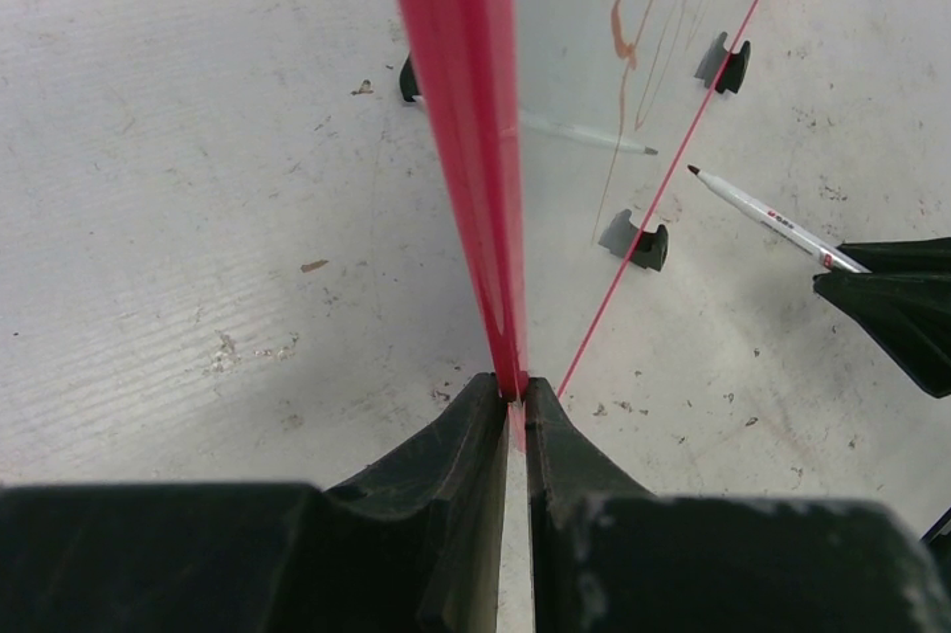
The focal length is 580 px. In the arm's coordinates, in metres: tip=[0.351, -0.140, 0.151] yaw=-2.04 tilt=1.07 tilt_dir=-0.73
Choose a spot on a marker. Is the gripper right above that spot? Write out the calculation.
Marker: at (835, 261)
Where the gripper would land: (400, 390)
Gap right in the picture ≈ 0.196 m
Gap up in the picture ≈ 0.065 m
Picture right, in the arm's axes = (cos(yaw), sin(yaw)) = (cos(-2.04), sin(-2.04)) = (-0.452, -0.892)
Picture up, in the arm's axes = (-sin(yaw), cos(yaw)) = (0.892, -0.452)
Move = gap right × picture right + gap up × picture up = 0.196 × (-0.452, -0.892) + 0.065 × (0.892, -0.452) = (-0.031, -0.204) m
Goal = tip + move = (0.351, -0.140) + (-0.031, -0.204) = (0.320, -0.344) m
Distance to move = √((-0.031)² + (-0.204)²) = 0.206 m
Lined up (within 0.02 m)? 0.206 ≥ 0.02, so no
